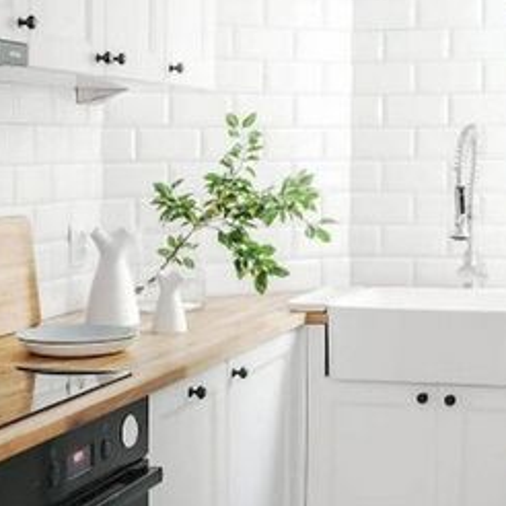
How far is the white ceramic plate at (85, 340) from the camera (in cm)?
309.4
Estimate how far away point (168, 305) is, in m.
3.490
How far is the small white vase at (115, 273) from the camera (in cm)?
338.1
